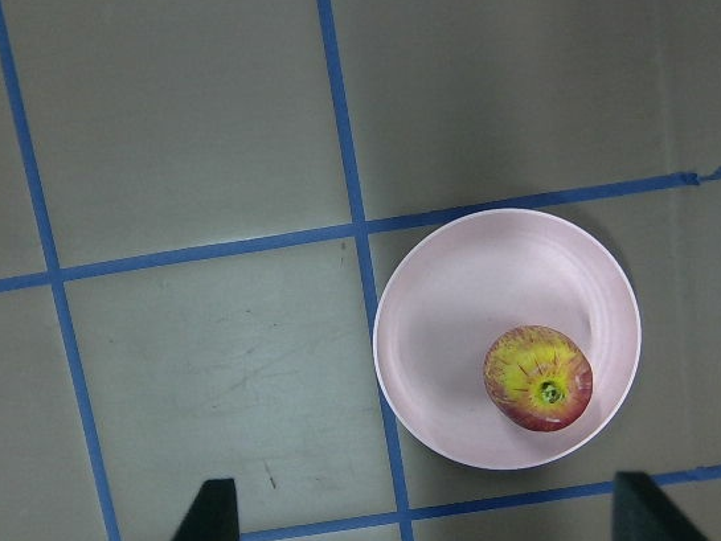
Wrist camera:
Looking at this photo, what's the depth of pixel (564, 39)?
0.447 metres
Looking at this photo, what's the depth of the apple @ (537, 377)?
0.410 metres
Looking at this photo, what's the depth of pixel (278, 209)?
0.472 metres
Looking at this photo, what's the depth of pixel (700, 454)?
0.490 metres
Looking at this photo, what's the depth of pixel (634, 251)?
0.468 metres
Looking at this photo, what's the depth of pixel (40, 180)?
0.474 metres
